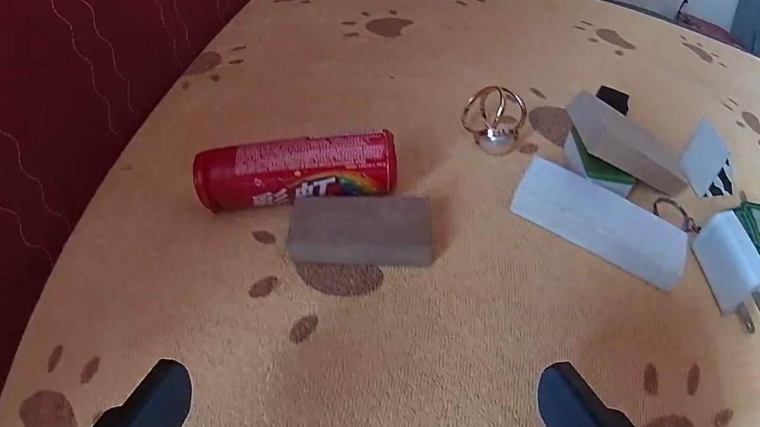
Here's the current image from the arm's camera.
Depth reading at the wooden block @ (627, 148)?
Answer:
The camera is 15.4 centimetres from the wooden block @ (627, 148).
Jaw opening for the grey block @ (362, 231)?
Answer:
I'd put it at 3.0 centimetres.
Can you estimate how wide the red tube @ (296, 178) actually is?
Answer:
2.5 centimetres
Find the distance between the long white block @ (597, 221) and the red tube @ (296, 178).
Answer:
Roughly 13.4 centimetres in a straight line.
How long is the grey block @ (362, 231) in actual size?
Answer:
That's around 6.0 centimetres.
